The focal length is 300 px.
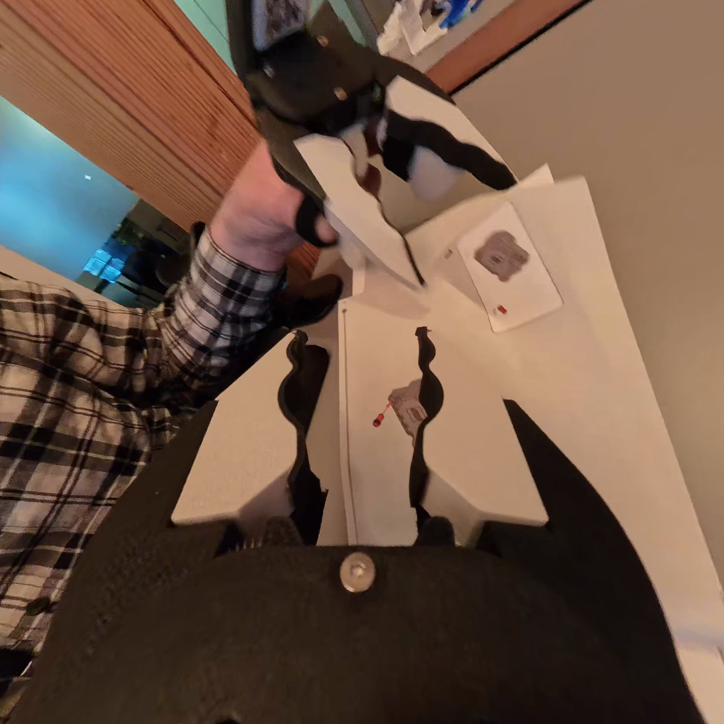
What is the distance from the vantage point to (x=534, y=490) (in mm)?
67

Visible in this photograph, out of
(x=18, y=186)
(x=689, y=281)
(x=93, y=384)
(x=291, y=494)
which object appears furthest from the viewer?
(x=18, y=186)

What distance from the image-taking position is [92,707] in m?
0.037

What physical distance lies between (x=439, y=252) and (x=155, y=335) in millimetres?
344

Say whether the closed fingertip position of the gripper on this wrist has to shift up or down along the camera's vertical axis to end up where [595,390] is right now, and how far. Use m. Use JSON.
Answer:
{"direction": "down", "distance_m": 0.027}

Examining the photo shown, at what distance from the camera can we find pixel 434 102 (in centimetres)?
17.9

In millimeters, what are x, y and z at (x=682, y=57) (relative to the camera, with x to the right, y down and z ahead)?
(191, -181, 181)

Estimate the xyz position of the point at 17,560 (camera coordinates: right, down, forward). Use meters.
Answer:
(-0.244, 0.141, 0.215)

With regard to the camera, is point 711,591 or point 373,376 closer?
point 711,591

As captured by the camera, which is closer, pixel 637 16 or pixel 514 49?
pixel 637 16

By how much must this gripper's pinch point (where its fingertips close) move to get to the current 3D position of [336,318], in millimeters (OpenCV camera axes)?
(-25, -27, 139)

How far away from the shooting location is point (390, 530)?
0.162 m

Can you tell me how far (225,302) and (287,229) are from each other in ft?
0.402

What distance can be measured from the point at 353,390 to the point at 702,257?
0.191 metres

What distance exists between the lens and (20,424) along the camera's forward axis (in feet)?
0.759

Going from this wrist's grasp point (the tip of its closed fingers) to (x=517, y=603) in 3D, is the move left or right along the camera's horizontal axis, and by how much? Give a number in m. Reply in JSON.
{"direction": "right", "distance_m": 0.023}

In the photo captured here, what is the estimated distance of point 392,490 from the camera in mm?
172

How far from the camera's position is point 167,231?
274.3 cm

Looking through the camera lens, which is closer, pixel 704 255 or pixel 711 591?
pixel 711 591

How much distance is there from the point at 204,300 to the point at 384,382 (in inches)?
8.91

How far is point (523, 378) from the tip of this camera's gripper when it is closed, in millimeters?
84

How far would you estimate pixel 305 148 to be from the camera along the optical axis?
164 millimetres

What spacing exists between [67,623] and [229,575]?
2.5cm

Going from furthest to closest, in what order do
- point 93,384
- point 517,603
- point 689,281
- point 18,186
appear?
point 18,186 → point 93,384 → point 689,281 → point 517,603

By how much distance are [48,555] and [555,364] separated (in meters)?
0.367

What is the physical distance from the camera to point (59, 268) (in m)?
2.276

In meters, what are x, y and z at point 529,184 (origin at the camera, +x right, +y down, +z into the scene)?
(0.098, -0.104, 0.178)
